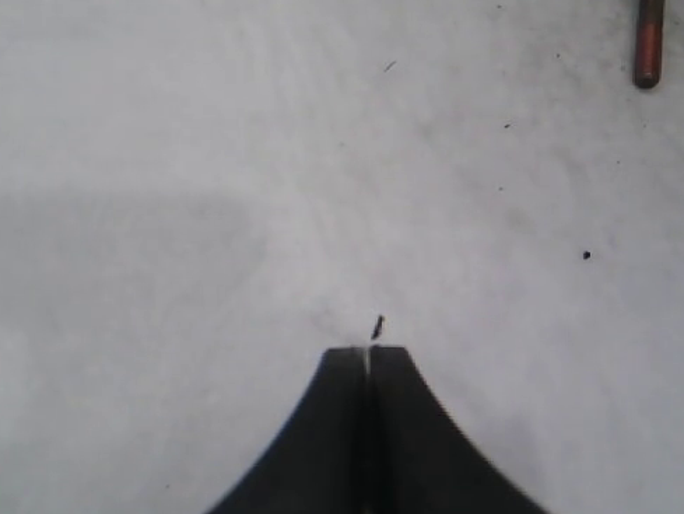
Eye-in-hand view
Input: Say the depth of pixel (297, 41). Give it in inches.
Output: 8.7
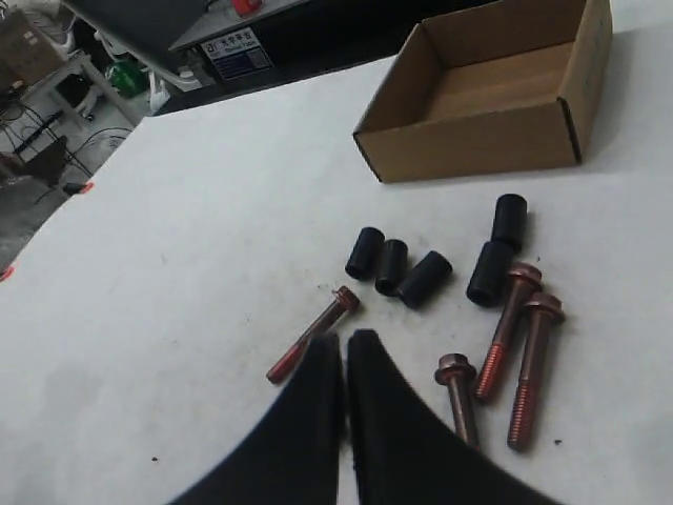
Input: Say the depth of pixel (35, 38). Give it in inches.
Output: 75.7
